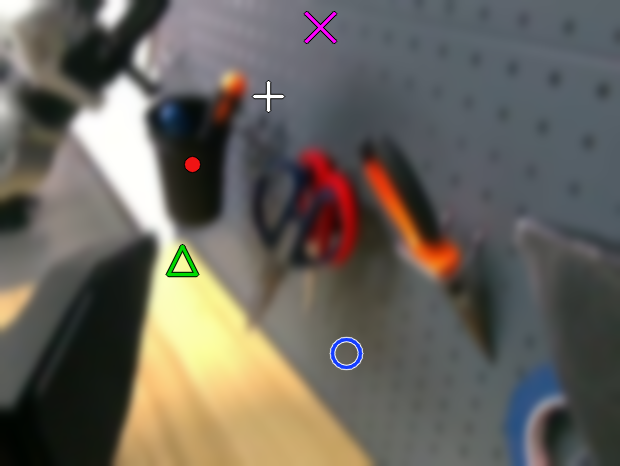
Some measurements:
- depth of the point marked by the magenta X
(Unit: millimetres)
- 397 millimeters
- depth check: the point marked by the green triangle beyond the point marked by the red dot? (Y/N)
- Y
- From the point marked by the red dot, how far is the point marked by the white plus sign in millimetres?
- 98 millimeters
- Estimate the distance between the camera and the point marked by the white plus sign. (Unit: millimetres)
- 486 millimeters
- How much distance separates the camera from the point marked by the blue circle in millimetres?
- 511 millimeters
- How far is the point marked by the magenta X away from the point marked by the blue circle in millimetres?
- 295 millimeters
